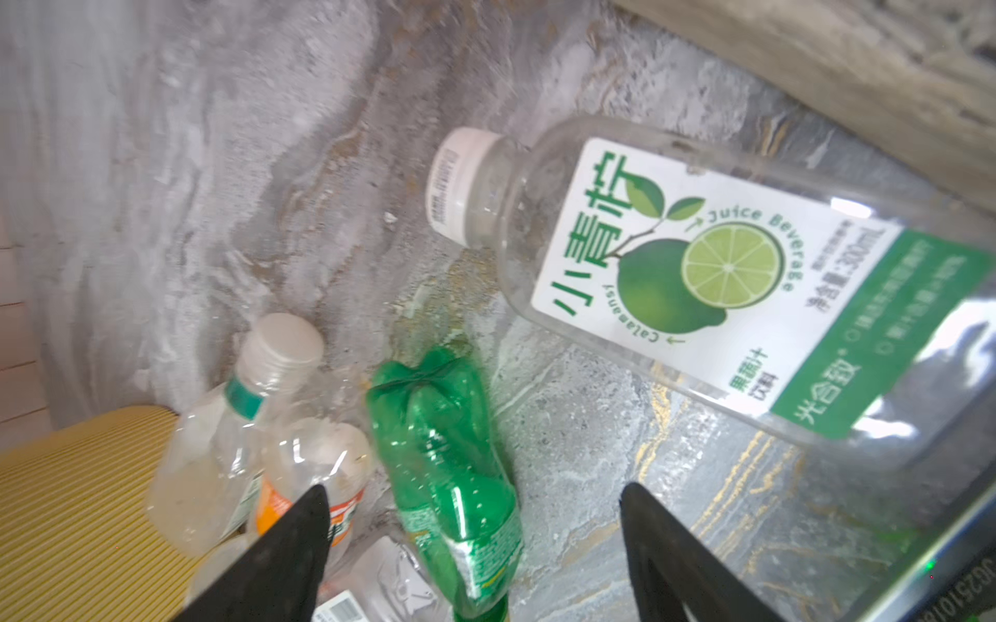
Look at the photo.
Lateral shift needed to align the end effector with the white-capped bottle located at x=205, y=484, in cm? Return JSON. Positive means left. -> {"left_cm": 17}
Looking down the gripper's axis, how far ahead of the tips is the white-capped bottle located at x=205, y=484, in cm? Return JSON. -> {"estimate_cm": 8}
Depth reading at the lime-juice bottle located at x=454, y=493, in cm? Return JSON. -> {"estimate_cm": 15}
